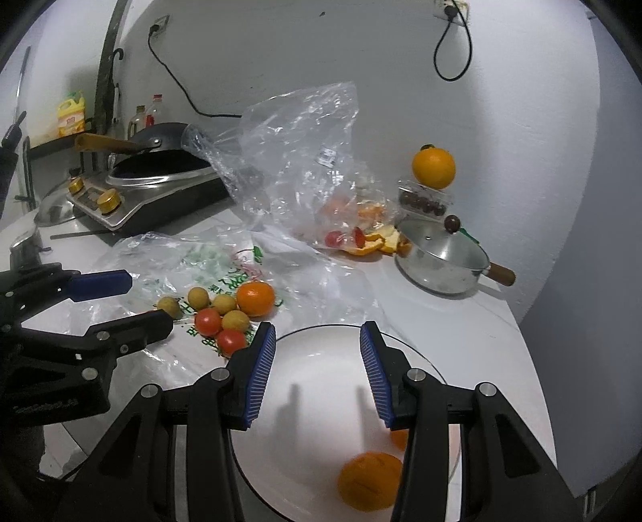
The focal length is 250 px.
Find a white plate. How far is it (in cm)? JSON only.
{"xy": [317, 419], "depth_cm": 16.6}
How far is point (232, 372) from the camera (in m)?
0.077
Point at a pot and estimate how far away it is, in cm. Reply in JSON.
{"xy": [446, 263], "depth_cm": 31.1}
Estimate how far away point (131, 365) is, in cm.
16.6
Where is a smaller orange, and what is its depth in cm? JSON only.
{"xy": [255, 296], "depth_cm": 24.3}
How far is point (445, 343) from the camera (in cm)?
26.3
